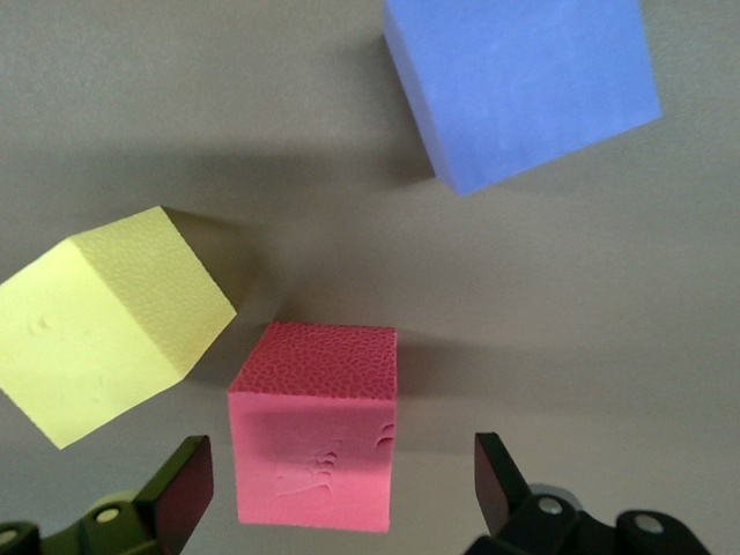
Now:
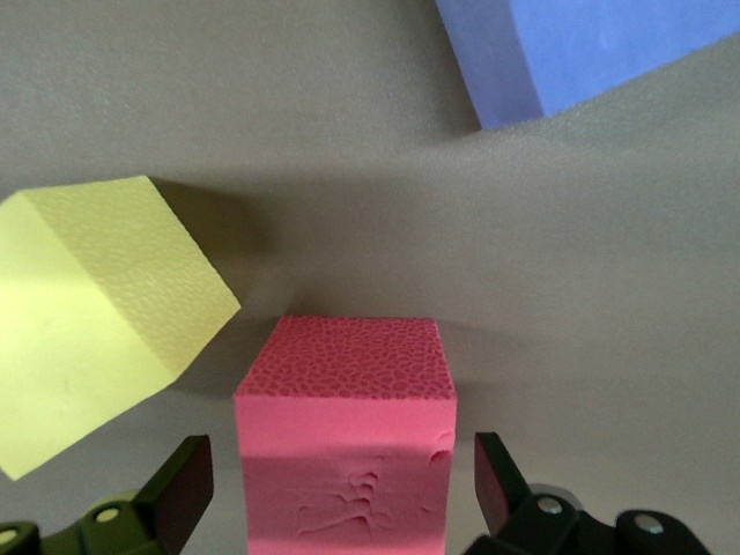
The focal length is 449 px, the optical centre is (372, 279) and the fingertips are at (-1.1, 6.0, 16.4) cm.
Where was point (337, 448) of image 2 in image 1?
[306, 433]
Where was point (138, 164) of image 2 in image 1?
[153, 196]
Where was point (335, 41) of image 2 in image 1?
[315, 102]
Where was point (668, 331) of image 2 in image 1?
[592, 343]
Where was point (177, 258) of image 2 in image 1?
[185, 277]
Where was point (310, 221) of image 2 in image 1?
[294, 246]
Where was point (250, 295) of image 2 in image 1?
[244, 304]
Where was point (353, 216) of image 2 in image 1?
[329, 243]
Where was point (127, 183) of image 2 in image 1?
[145, 215]
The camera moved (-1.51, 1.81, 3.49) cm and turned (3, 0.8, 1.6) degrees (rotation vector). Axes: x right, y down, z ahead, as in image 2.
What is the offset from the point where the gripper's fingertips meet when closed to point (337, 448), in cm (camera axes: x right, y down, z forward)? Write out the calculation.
Same point in image 1: (306, 433)
Lens distortion: small
Corrected for the turn = (306, 433) rotated by (-3, -0.8, -1.6) degrees = (303, 462)
Parallax in x = 303 - 337 = -34 px
Pixels from centre = 303 - 372 = -69 px
Depth = (focal length * move right - pixels from centre * move ahead) / parallax = (449 * (-1.51) - (-69) * 3.49) / (-34) = (-677.99 - (-240.81)) / (-34) = -437.18 / (-34) = 12.9 cm
Right of the camera = (x - centre x) * depth / focal length = (337 - 372) * 12.9 / 449 = -1.0 cm
Down from the camera = (y - centre y) * depth / focal length = (448 - 279) * 12.9 / 449 = 4.9 cm
From the fingertips = (right, down, depth) - fingertips = (-1.0, 4.9, 12.9) - (-1.1, 6.0, 16.4) = (0.1, -1.1, -3.5) cm
Is that point where the fingertips would close? maybe
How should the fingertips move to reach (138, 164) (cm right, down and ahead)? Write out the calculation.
Same point in image 1: (153, 196)
Lens distortion: small
Corrected for the turn = (153, 196) rotated by (-3, -0.8, -1.6) degrees = (145, 226)
Parallax in y = 226 - 164 = 62 px
Pixels from centre = 226 - 279 = -53 px
Depth = (focal length * move down - pixels from centre * move ahead) / parallax = (449 * 1.81 - (-53) * 3.49) / 62 = (812.69 - (-184.97)) / 62 = 997.66 / 62 = 16.1 cm
Right of the camera = (x - centre x) * depth / focal length = (138 - 372) * 16.1 / 449 = -8.4 cm
Down from the camera = (y - centre y) * depth / focal length = (164 - 279) * 16.1 / 449 = -4.1 cm
From the fingertips = (right, down, depth) - fingertips = (-8.4, -4.1, 16.1) - (-1.1, 6.0, 16.4) = (-7.3, -10.1, -0.3) cm
Is that point where the fingertips would close? no
